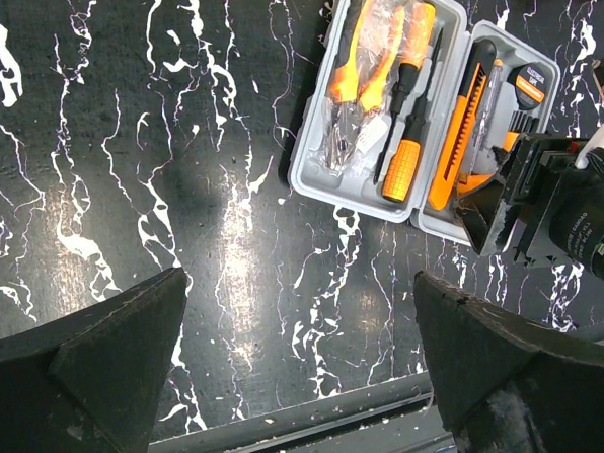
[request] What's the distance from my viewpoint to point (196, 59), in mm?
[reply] Roughly 299 mm from the viewpoint.
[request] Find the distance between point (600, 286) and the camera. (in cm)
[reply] It's roughly 50.7 cm from the lens.
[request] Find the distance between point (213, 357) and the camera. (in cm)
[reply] 33.8 cm from the camera.
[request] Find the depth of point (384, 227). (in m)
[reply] About 0.379 m.
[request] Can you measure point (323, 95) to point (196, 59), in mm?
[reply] roughly 102 mm
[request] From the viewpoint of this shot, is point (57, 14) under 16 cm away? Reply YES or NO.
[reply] NO
